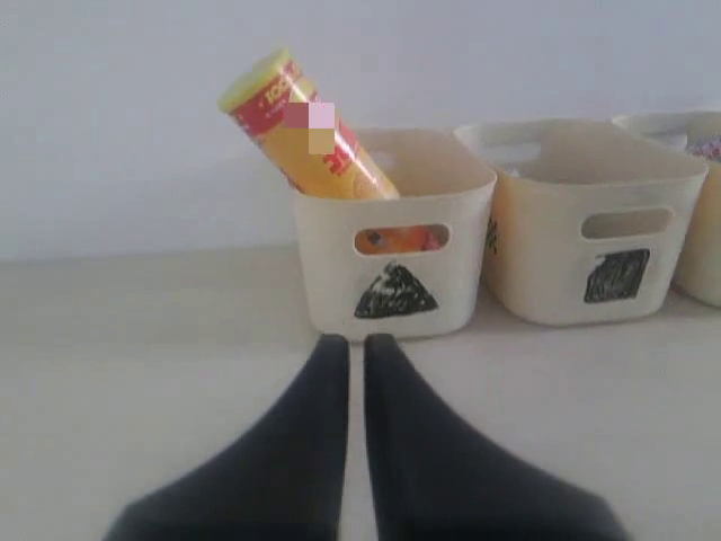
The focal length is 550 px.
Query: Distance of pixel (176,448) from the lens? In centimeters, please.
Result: 39.7
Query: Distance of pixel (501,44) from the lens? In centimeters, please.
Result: 63.5
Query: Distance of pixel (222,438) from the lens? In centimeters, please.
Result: 40.4
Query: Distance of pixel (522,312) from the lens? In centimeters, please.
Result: 52.5
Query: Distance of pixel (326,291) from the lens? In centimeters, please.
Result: 47.9
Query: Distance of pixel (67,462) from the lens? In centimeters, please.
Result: 39.0
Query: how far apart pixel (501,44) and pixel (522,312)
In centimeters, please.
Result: 31.2
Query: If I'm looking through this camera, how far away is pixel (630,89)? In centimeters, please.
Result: 67.5
